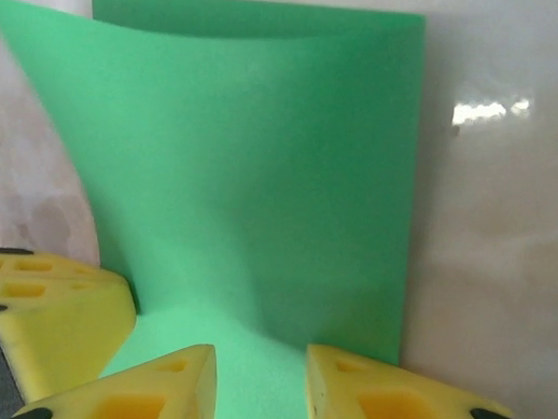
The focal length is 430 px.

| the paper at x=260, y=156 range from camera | 8 cm |
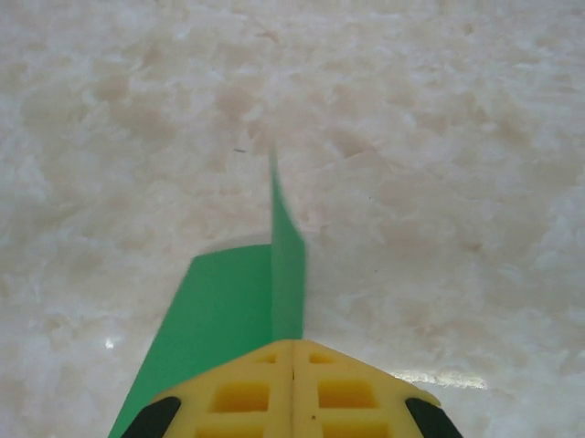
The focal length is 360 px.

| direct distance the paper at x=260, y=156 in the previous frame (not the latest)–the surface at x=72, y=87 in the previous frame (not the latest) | 7 cm |
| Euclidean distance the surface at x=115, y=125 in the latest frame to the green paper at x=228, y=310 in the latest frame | 22 cm |
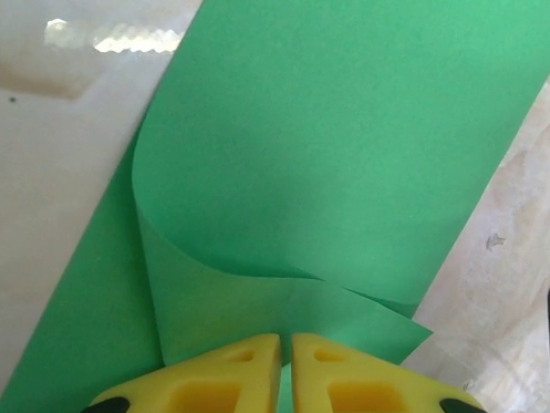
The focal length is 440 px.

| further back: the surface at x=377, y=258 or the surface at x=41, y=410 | the surface at x=377, y=258 |
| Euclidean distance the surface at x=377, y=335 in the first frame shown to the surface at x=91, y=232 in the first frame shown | 9 cm |
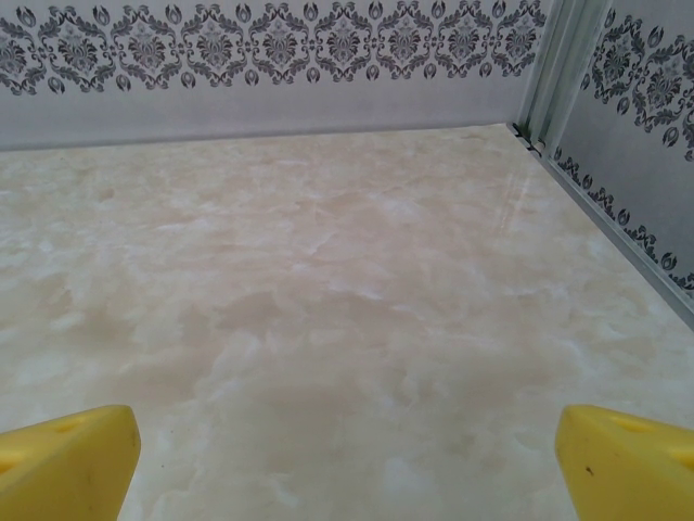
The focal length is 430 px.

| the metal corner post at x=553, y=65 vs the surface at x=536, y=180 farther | the metal corner post at x=553, y=65 |
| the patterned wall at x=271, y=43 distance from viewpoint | 39 cm |
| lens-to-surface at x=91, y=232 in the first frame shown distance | 13 cm |
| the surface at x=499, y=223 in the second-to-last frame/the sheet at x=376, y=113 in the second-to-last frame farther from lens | the surface at x=499, y=223 in the second-to-last frame |
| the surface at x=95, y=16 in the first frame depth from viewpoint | 10 cm |
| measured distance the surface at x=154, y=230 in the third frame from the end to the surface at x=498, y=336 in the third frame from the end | 31 cm |
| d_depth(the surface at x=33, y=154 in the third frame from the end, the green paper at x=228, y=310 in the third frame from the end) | 5 cm |
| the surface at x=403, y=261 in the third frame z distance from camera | 11 cm |
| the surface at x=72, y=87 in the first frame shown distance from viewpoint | 11 cm |
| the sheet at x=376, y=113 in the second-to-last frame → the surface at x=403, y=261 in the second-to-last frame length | 4 cm |
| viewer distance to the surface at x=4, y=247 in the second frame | 31 cm |
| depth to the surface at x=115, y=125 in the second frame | 36 cm |
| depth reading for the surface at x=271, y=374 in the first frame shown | 10 cm |
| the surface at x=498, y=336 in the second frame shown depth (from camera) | 30 cm |
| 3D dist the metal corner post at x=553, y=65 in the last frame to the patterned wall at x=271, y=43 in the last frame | 28 cm |
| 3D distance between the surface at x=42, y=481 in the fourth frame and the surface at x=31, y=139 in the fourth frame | 46 cm |
